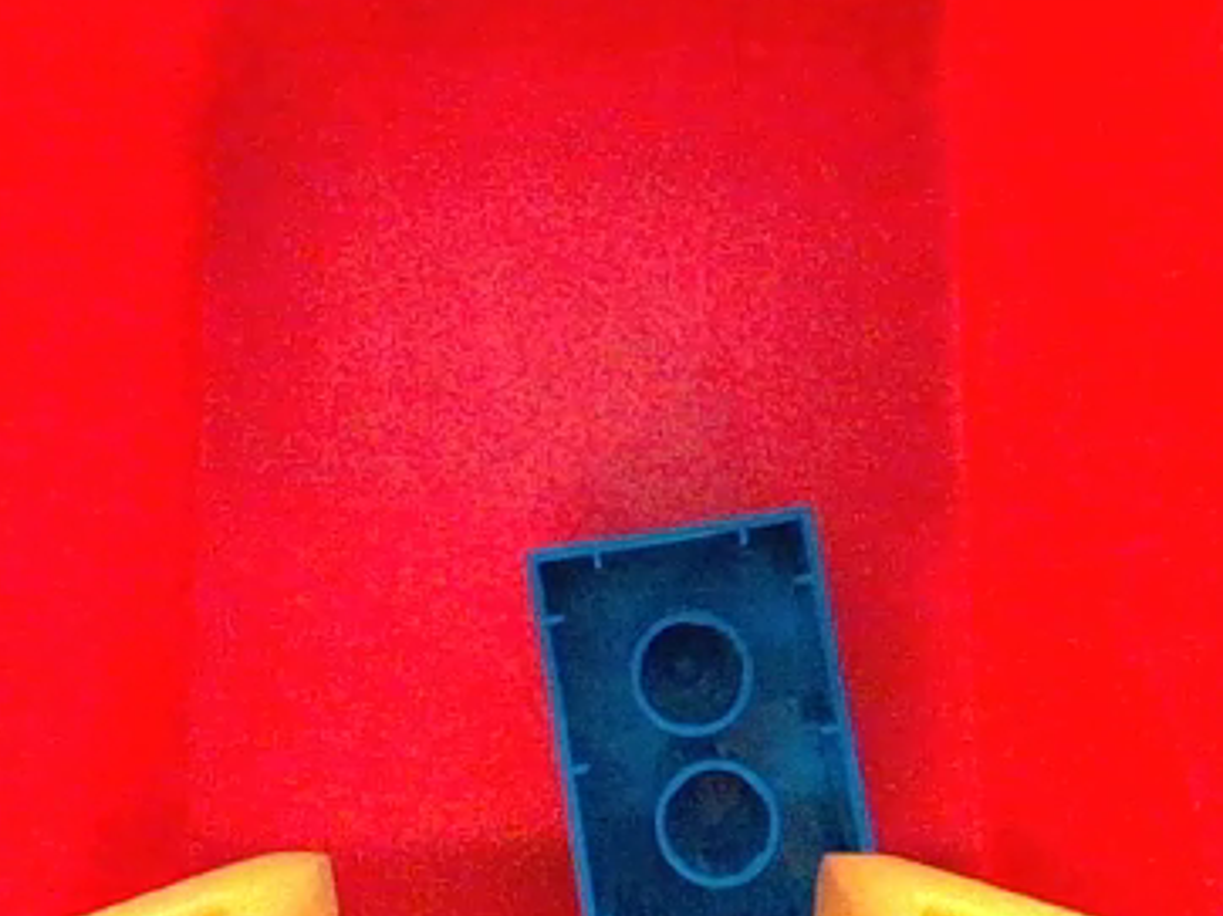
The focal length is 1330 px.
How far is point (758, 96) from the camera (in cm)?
17.4
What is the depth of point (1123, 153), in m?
0.118
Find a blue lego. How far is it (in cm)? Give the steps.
Pixel: (690, 650)
Edge pixels: (566, 776), (850, 731)
Size in pixels = sqrt((850 - 566)^2 + (776 - 731)^2) = 288 px
Physical size: about 3.1 cm
Depth = focal length * physical size / size in pixels = 1330 * 3.1 / 288 = 14.3 cm
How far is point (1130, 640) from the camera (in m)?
0.118
